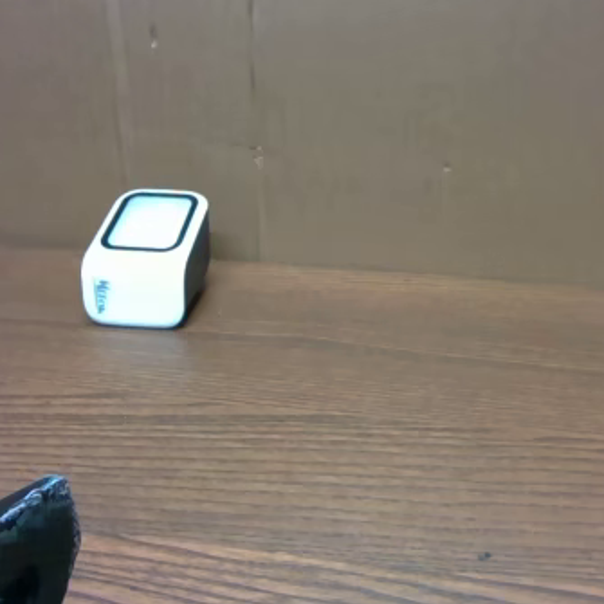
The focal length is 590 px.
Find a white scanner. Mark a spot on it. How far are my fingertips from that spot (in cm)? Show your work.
Where the fingertips would meet: at (354, 510), depth: about 9.5 cm
White scanner: at (146, 258), depth: about 49.1 cm
Forward = object depth - fingertip depth = 49.1 - 9.5 = 39.6 cm
Right of the fingertips: about -17.5 cm
Down from the fingertips: about -6.6 cm
Straight-line distance = sqrt(forward^2 + right^2 + down^2) = sqrt(39.6^2 + (-17.5)^2 + (-6.6)^2) = 43.8 cm
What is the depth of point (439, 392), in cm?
43.7
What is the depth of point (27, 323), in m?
0.509
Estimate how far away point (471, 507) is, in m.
0.336
